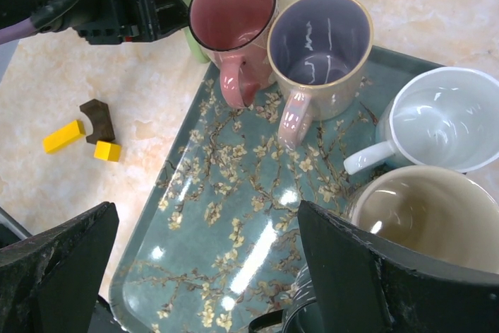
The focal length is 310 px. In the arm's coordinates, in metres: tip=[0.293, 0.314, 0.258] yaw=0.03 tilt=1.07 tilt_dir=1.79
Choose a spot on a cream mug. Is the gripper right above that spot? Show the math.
Cream mug: pixel (431, 220)
Where the gripper would land: (273, 213)
Gap right in the picture ≈ 0.151 m
Gap up in the picture ≈ -0.008 m
Picture right, in the arm's axes = (cos(yaw), sin(yaw)) = (cos(0.03), sin(0.03)) = (1.000, 0.030)
Picture up, in the arm's axes = (-sin(yaw), cos(yaw)) = (-0.030, 1.000)
Move = gap right × picture right + gap up × picture up = 0.151 × (1.000, 0.030) + (-0.008) × (-0.030, 1.000) = (0.151, -0.003) m
Target = tip + move = (0.293, 0.314) + (0.151, -0.003) = (0.444, 0.311) m
Distance to move = √(0.151² + (-0.003)²) = 0.151 m
Lined up (within 0.02 m)? 0.151 ≥ 0.02, so no
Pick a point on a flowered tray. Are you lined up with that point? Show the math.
Flowered tray: pixel (226, 227)
Where the gripper would land: (273, 213)
Gap right in the picture ≈ -0.059 m
Gap up in the picture ≈ -0.017 m
Picture right, in the arm's axes = (cos(yaw), sin(yaw)) = (cos(0.03), sin(0.03)) = (1.000, 0.030)
Picture up, in the arm's axes = (-sin(yaw), cos(yaw)) = (-0.030, 1.000)
Move = gap right × picture right + gap up × picture up = -0.059 × (1.000, 0.030) + (-0.017) × (-0.030, 1.000) = (-0.058, -0.019) m
Target = tip + move = (0.293, 0.314) + (-0.058, -0.019) = (0.235, 0.295) m
Distance to move = √((-0.058)² + (-0.019)²) = 0.061 m
Lined up (within 0.02 m)? 0.061 ≥ 0.02, so no
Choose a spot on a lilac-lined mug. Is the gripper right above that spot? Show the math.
Lilac-lined mug: pixel (318, 43)
Where the gripper would land: (273, 213)
Gap right in the picture ≈ 0.061 m
Gap up in the picture ≈ 0.181 m
Picture right, in the arm's axes = (cos(yaw), sin(yaw)) = (cos(0.03), sin(0.03)) = (1.000, 0.030)
Picture up, in the arm's axes = (-sin(yaw), cos(yaw)) = (-0.030, 1.000)
Move = gap right × picture right + gap up × picture up = 0.061 × (1.000, 0.030) + 0.181 × (-0.030, 1.000) = (0.056, 0.183) m
Target = tip + move = (0.293, 0.314) + (0.056, 0.183) = (0.349, 0.497) m
Distance to move = √(0.056² + 0.183²) = 0.191 m
Lined up (within 0.02 m)? 0.191 ≥ 0.02, so no
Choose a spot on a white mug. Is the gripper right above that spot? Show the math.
White mug: pixel (445, 121)
Where the gripper would land: (273, 213)
Gap right in the picture ≈ 0.183 m
Gap up in the picture ≈ 0.094 m
Picture right, in the arm's axes = (cos(yaw), sin(yaw)) = (cos(0.03), sin(0.03)) = (1.000, 0.030)
Picture up, in the arm's axes = (-sin(yaw), cos(yaw)) = (-0.030, 1.000)
Move = gap right × picture right + gap up × picture up = 0.183 × (1.000, 0.030) + 0.094 × (-0.030, 1.000) = (0.180, 0.099) m
Target = tip + move = (0.293, 0.314) + (0.180, 0.099) = (0.473, 0.413) m
Distance to move = √(0.180² + 0.099²) = 0.205 m
Lined up (within 0.02 m)? 0.205 ≥ 0.02, so no
